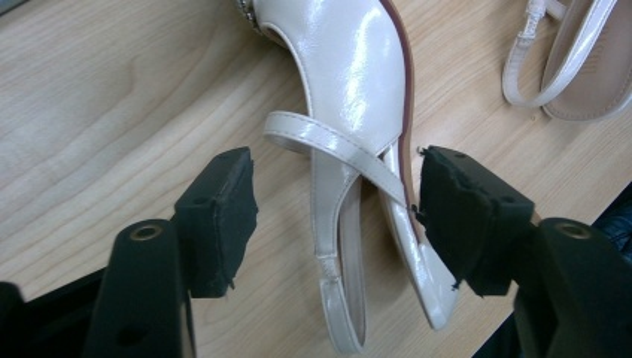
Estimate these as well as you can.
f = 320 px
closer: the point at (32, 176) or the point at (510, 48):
The point at (32, 176).
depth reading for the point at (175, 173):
6.6 in.
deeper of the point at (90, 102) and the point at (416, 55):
The point at (416, 55).
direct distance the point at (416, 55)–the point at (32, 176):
8.6 in.
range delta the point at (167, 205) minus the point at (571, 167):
-2.4 in.
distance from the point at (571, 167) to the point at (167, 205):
10.5 in.
